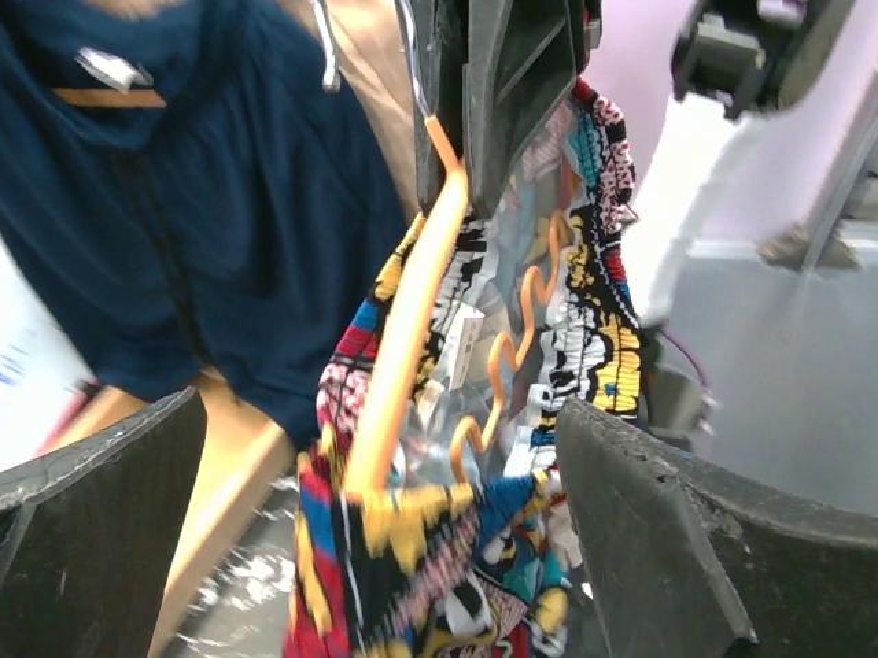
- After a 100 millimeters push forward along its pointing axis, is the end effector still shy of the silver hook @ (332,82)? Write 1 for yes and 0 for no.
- 1
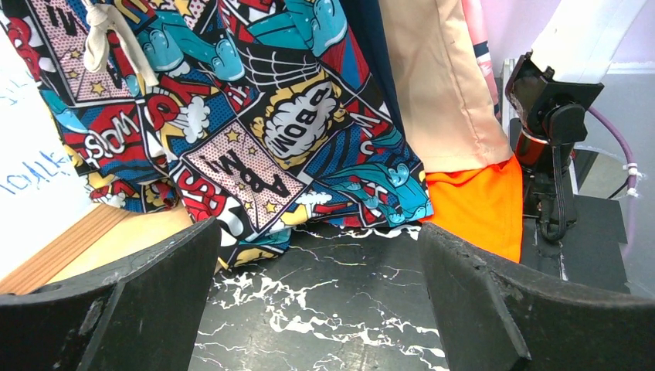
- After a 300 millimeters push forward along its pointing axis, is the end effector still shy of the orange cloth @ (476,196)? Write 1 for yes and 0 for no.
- 0
